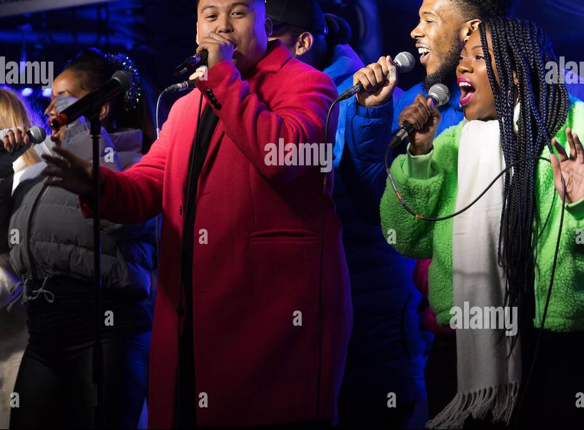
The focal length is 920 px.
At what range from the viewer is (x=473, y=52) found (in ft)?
8.43

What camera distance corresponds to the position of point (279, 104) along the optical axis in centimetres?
258

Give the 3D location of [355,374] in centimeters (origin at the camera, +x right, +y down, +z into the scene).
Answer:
(22, 55, 321)

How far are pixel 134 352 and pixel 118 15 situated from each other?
1528 millimetres

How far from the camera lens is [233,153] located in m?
2.56

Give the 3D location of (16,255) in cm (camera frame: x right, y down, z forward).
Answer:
(-93, 14, 310)

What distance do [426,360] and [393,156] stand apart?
2.35 ft

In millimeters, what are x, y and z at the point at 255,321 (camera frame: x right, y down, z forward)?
(-98, 288, 2494)

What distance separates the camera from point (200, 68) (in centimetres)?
255

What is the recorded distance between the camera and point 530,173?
245 cm

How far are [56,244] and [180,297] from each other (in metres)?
0.69

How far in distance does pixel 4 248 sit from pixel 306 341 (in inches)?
50.4

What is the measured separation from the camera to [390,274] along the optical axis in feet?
10.5

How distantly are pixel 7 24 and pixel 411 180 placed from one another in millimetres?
2184

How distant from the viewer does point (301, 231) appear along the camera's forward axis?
253 cm

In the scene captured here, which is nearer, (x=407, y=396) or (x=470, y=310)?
(x=470, y=310)

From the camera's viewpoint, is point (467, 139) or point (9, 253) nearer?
point (467, 139)

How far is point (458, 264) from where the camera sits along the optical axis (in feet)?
8.27

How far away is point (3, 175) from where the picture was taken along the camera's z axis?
309 centimetres

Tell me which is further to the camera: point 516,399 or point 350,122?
point 350,122

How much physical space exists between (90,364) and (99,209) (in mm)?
660
